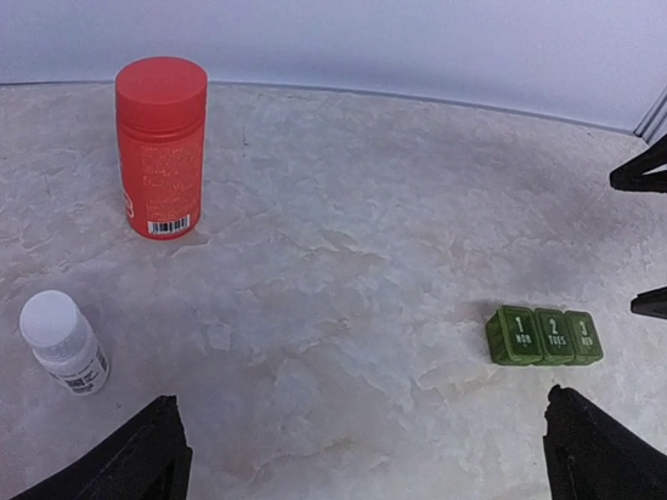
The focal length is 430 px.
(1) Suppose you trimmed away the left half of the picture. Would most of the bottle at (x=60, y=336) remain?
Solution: No
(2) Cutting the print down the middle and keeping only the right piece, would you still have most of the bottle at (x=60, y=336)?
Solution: No
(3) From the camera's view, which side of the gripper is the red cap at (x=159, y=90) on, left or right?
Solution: Left
